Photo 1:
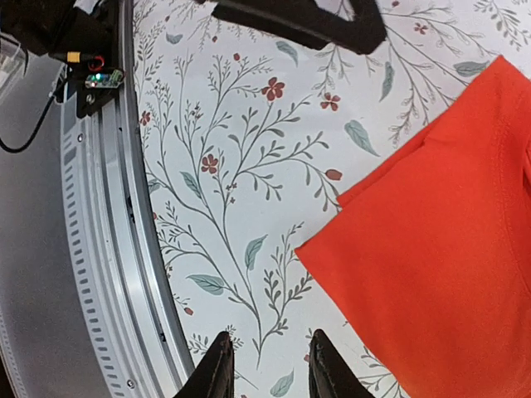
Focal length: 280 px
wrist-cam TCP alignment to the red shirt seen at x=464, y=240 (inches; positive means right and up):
5, 0
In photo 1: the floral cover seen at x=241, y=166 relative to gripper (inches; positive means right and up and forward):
-1, 1, 5
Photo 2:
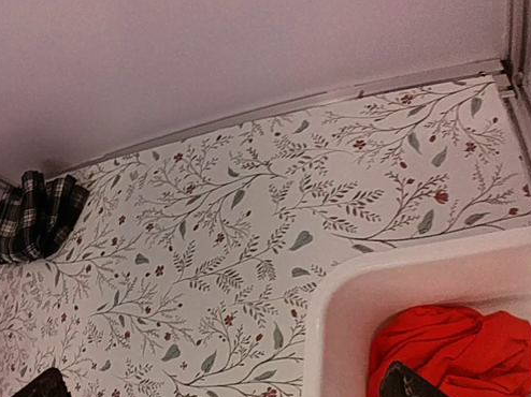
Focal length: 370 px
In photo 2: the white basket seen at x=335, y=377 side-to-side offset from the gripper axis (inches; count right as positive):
3
